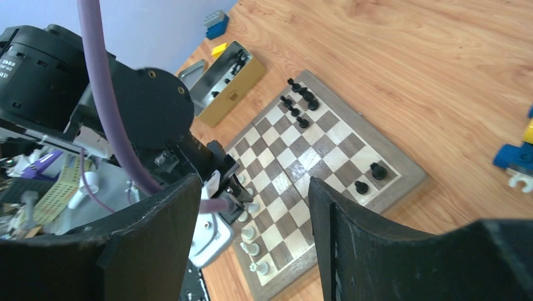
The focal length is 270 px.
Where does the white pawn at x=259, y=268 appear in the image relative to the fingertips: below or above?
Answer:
The white pawn at x=259, y=268 appears below the fingertips in the image.
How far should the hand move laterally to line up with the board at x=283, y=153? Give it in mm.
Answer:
It's 38 millimeters right.
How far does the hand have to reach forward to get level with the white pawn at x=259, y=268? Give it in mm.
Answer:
Approx. 34 millimeters.
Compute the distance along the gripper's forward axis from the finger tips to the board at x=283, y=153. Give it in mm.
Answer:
203 millimeters more.
